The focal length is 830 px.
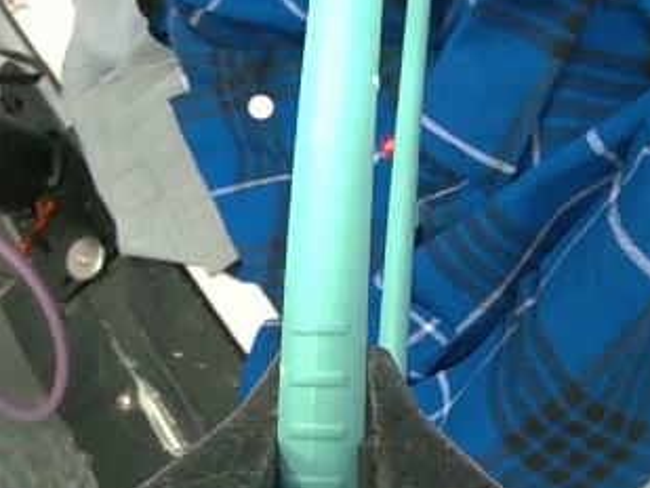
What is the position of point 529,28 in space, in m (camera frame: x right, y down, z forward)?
(0.071, -0.075, 0.286)

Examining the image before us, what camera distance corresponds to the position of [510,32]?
289mm

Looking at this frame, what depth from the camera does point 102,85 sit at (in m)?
0.527

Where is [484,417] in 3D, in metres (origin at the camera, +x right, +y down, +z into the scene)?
(0.056, 0.061, 0.287)

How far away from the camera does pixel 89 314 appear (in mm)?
543

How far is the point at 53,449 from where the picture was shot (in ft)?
1.740

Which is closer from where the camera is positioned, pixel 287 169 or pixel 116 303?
pixel 287 169

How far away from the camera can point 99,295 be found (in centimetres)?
54.2

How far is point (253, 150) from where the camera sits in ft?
1.421

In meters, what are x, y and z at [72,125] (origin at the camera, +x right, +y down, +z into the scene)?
(-0.167, -0.079, 0.560)

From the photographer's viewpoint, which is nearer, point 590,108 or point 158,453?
point 590,108

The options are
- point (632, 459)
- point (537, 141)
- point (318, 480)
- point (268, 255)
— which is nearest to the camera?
point (318, 480)

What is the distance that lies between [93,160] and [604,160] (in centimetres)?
36.3

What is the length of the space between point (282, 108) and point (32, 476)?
0.296m

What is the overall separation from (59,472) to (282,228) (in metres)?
0.239

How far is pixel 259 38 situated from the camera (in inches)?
16.42

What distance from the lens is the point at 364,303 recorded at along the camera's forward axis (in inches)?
3.99

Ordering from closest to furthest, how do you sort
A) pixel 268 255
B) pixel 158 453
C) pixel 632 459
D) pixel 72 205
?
pixel 632 459 → pixel 268 255 → pixel 158 453 → pixel 72 205

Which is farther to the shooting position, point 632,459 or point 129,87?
point 129,87

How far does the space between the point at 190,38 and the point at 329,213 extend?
36.3cm

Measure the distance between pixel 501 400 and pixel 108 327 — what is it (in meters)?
0.320

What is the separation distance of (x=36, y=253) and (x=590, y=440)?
0.423 metres

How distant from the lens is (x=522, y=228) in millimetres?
300
